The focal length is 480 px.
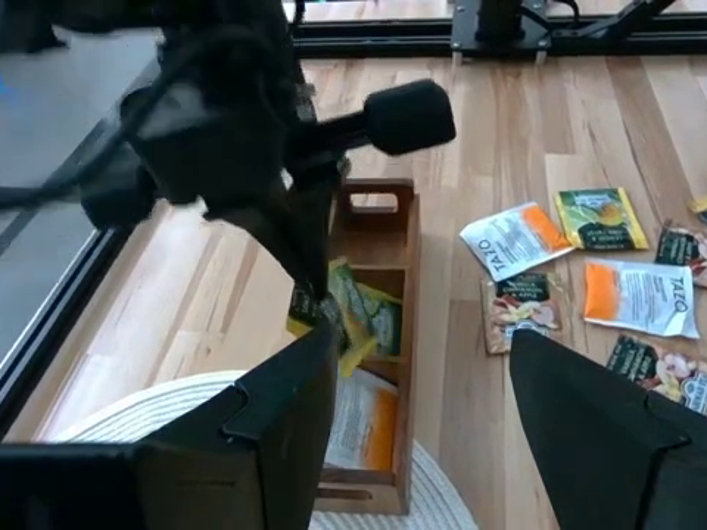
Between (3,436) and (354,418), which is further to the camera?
(3,436)

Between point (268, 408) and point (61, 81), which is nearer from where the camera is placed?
point (268, 408)

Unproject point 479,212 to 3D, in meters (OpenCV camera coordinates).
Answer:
(0.120, -0.050, 0.445)

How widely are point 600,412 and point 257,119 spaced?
15.1 centimetres

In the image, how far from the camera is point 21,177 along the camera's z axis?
2073 mm

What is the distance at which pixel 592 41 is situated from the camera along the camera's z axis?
0.580 m

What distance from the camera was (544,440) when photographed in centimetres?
8.7

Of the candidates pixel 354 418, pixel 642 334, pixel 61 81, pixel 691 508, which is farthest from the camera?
pixel 61 81

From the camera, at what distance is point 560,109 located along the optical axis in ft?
1.736

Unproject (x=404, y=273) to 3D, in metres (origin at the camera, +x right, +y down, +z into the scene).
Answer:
(0.039, 0.006, 0.357)

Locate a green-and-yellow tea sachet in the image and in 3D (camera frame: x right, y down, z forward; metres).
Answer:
(357,318), at (0.003, 0.036, 0.323)

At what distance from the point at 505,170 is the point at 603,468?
1.460 ft

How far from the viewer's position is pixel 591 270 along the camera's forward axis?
37.9cm

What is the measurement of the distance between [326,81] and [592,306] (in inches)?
17.55

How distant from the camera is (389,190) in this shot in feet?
1.316

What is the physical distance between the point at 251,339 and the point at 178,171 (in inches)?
8.86

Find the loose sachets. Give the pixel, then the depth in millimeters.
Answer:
(639, 280), 366 millimeters

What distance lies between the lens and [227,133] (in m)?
0.180

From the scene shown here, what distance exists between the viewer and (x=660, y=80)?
0.540 metres
